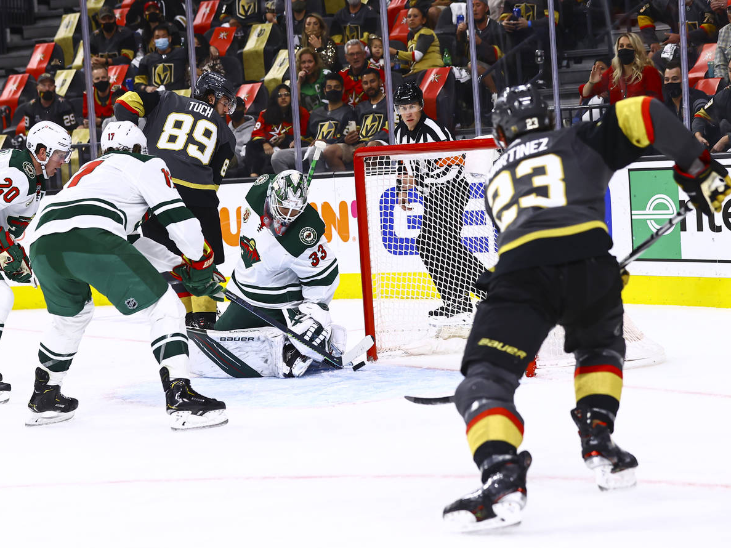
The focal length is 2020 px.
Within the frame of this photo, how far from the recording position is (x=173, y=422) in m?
6.54

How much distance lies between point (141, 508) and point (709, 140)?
6.78 metres

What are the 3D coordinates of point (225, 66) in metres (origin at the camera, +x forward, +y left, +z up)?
(15.98, 1.11, 1.64)

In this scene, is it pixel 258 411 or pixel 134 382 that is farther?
pixel 134 382

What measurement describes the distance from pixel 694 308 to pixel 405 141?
1.90 metres

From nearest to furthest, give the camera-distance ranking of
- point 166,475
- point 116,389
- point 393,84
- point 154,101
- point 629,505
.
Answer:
1. point 629,505
2. point 166,475
3. point 116,389
4. point 154,101
5. point 393,84

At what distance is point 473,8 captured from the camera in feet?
42.6

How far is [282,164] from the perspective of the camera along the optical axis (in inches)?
564

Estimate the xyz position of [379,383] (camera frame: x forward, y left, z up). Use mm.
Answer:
(7918, -53, -428)

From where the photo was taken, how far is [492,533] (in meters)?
4.15

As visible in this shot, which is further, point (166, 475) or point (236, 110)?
point (236, 110)

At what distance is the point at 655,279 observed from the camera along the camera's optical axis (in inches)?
455

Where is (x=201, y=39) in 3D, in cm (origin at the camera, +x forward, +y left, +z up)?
(1531, 124, 177)

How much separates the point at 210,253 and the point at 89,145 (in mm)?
8341

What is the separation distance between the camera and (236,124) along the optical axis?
1510cm

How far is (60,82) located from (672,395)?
507 inches

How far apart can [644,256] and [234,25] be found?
649cm

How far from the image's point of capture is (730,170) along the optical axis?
1077cm

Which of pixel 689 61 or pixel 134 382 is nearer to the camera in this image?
pixel 134 382

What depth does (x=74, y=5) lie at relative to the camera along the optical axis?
2183 cm

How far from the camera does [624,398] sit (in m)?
6.83

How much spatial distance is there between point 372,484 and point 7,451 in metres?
1.67

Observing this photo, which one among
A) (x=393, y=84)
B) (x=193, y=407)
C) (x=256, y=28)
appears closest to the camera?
(x=193, y=407)
